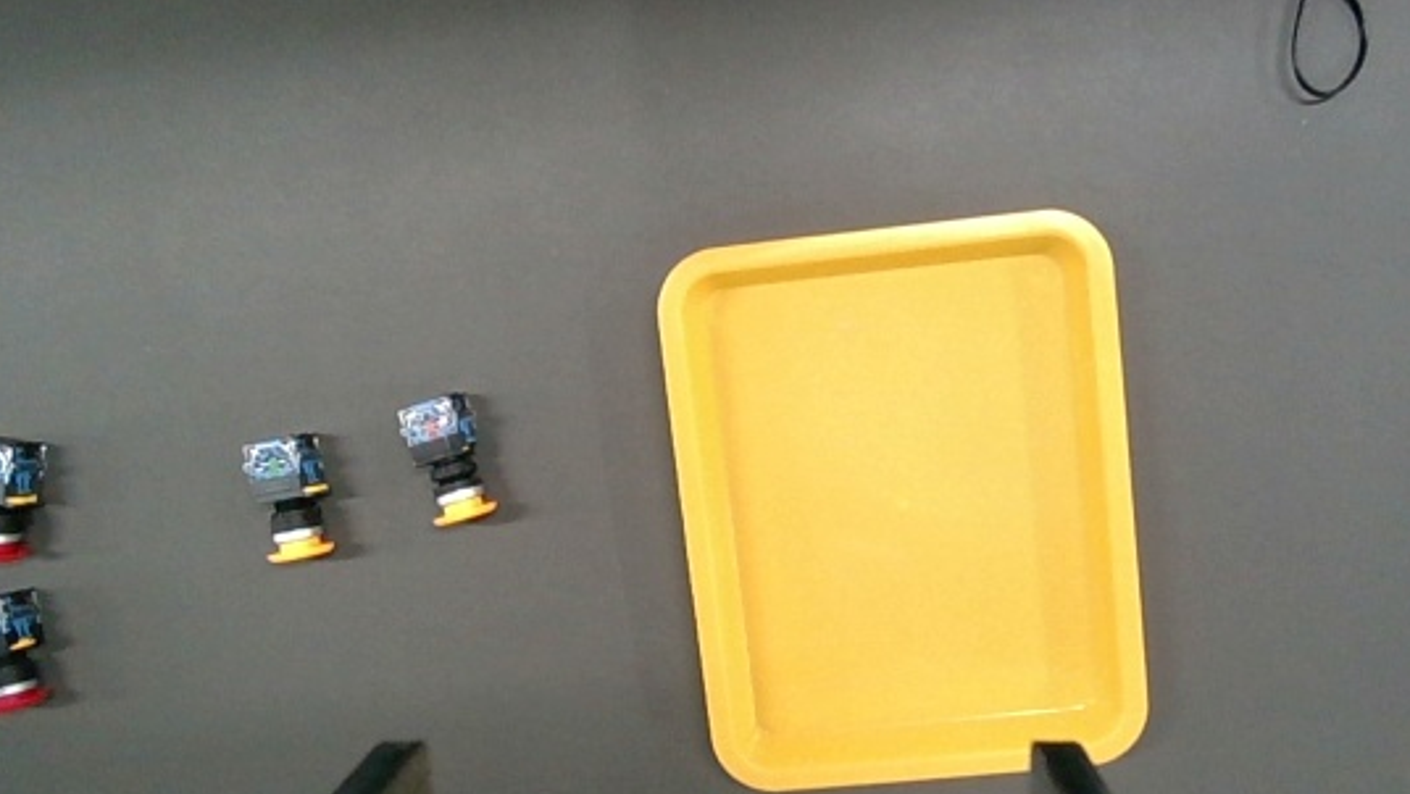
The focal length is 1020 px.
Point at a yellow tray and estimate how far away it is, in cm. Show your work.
Location: (903, 421)
Edge pixels: (878, 229), (937, 775)
Size in the image = √((937 - 878)² + (775 - 229)²) = 549 px
Real size ≈ 33.3 cm
Depth = focal length × real size / size in the image = 1020 × 33.3 / 549 = 61.9 cm
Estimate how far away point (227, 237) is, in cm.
64.7
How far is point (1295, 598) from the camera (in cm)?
62.3
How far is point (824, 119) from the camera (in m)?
0.61
